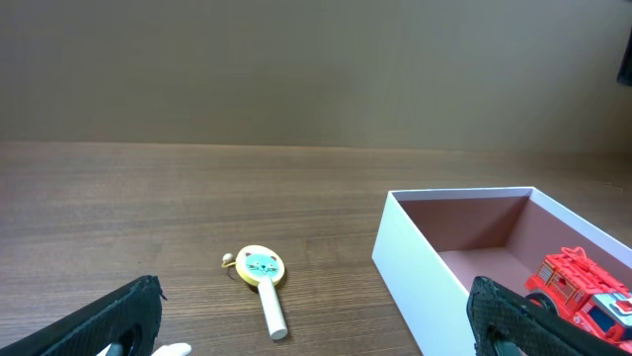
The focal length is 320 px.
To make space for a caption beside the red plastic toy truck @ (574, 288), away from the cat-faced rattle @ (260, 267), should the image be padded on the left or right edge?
right
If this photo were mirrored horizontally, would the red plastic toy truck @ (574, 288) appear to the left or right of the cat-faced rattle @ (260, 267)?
left
